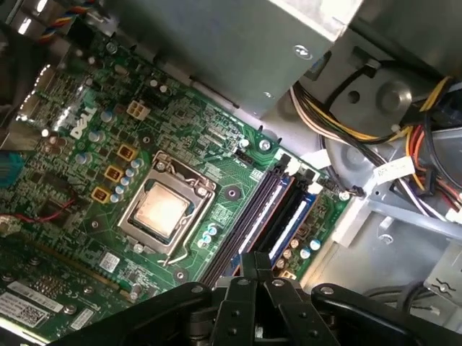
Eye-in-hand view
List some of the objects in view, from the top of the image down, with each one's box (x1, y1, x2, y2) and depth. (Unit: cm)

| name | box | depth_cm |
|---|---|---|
| multicolored power cable bundle | [38, 0, 96, 44] | 16.9 |
| green expansion card | [0, 32, 346, 341] | 21.0 |
| thin red cable | [409, 125, 422, 156] | 18.1 |
| thin red cable | [0, 199, 75, 223] | 20.8 |

